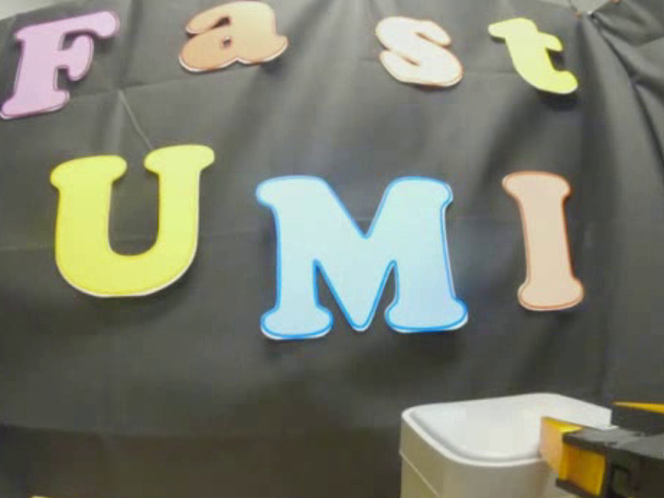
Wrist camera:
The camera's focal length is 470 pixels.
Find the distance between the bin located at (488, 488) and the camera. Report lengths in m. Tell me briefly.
The z-distance from the camera to the bin located at (488, 488) is 0.309 metres.
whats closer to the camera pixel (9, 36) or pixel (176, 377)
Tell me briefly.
Comparing how far pixel (9, 36) and pixel (176, 377) are from the camera, the nearer is pixel (176, 377).
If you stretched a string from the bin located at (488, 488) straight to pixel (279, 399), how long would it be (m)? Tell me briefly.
The vector from the bin located at (488, 488) to pixel (279, 399) has a length of 0.518 metres.
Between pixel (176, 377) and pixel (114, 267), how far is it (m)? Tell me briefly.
In the real scene, pixel (114, 267) and pixel (176, 377) are separated by 0.265 metres, point to point.
